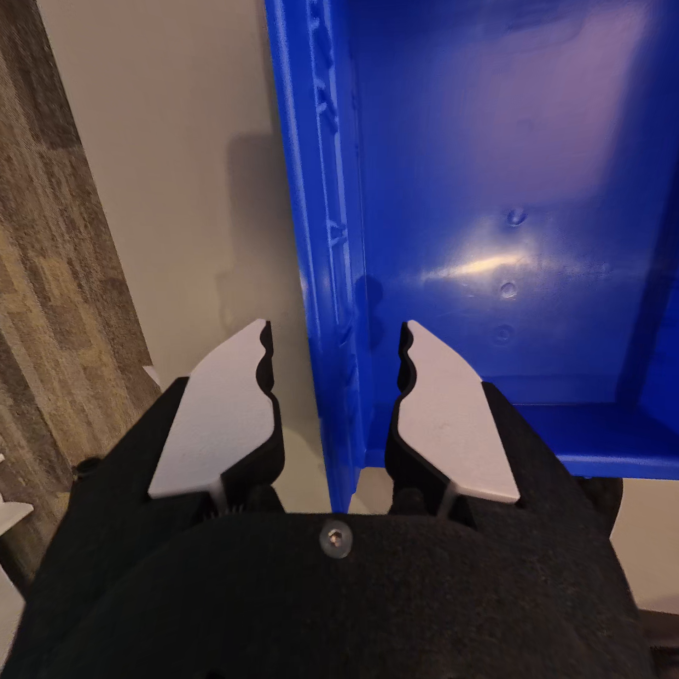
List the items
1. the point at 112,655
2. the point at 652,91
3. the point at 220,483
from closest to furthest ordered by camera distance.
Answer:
1. the point at 112,655
2. the point at 220,483
3. the point at 652,91

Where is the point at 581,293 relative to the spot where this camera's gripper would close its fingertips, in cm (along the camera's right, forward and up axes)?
(15.3, 3.5, 2.1)

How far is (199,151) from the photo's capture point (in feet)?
0.606

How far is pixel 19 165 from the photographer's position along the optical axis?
3.114ft

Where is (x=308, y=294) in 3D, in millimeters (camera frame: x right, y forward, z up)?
(-12, 110, 17)

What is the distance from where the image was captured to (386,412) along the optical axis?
218mm

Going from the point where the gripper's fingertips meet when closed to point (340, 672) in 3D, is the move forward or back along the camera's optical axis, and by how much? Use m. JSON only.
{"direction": "back", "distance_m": 0.108}

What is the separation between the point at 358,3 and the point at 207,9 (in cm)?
8.5

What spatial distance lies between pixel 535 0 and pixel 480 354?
187 mm

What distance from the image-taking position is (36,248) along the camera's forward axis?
1047mm

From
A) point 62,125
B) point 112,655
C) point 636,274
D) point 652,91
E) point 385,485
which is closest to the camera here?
point 112,655

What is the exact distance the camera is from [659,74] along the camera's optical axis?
141 millimetres

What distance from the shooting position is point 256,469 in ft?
0.223

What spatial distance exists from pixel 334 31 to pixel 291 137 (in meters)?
0.074

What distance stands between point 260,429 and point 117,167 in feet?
0.749

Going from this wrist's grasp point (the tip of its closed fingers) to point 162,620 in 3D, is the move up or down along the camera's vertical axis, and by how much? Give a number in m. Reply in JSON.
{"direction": "down", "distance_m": 0.048}

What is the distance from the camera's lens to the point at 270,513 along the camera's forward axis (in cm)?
5.3

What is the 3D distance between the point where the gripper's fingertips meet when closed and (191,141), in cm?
15.7

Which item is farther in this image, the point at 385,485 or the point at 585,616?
the point at 385,485

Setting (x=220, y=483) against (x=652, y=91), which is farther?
(x=652, y=91)

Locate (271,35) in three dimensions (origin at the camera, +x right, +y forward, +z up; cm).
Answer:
(-2.0, 8.3, 8.9)

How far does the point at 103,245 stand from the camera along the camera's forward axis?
1.000m

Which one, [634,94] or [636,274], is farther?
[636,274]

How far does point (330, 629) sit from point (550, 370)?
8.57 inches

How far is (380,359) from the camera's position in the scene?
0.213m

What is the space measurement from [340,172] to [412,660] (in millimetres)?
152

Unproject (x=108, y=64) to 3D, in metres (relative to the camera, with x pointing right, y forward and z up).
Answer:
(-0.142, 0.175, 0.169)
